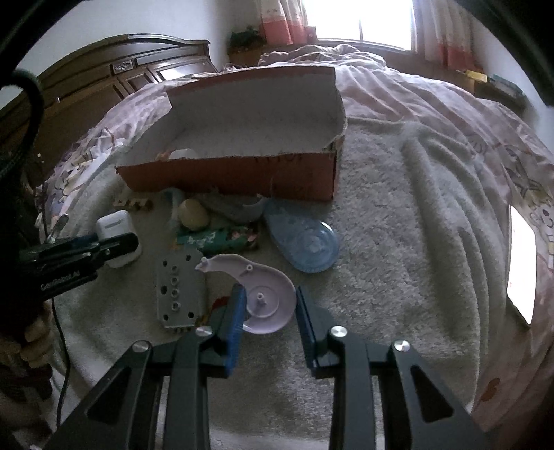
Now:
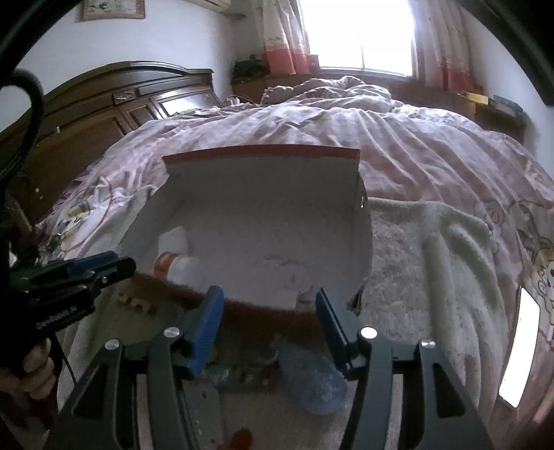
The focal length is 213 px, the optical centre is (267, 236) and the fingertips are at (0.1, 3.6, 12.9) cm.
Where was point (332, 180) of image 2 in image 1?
[314, 94]
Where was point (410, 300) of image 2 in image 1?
[392, 183]
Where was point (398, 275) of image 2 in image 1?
[379, 165]
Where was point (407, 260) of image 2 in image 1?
[386, 156]
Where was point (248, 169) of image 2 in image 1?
[241, 91]
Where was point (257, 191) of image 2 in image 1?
[250, 111]
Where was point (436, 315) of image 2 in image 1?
[420, 193]
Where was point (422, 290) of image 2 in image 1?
[403, 178]
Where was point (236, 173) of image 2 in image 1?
[231, 97]
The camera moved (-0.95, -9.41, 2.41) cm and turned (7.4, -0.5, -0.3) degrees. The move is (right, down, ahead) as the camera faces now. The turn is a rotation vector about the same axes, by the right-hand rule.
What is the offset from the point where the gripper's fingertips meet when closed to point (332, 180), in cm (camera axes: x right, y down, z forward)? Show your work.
In image 1: (314, 94)
Lens distortion: too large to triangulate
Depth by eye ≈ 23.4 cm
Right of the camera ≈ 7.5 cm
Down from the camera ≈ -6.6 cm
From the fingertips = (right, down, depth) - fingertips = (7.5, -6.6, 23.4) - (0.1, 3.6, 12.9) = (7.4, -10.2, 10.5) cm
Between the fingers? no
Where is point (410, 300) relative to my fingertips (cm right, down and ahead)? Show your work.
In image 1: (392, 183)
Lens distortion: too large to triangulate
Depth by eye ≈ 16.9 cm
Right of the camera ≈ 14.1 cm
Down from the camera ≈ 6.3 cm
From the fingertips = (right, down, depth) - fingertips = (14.1, 6.3, 16.9) - (0.1, 3.6, 12.9) = (14.0, 2.7, 4.0) cm
Between the fingers? no
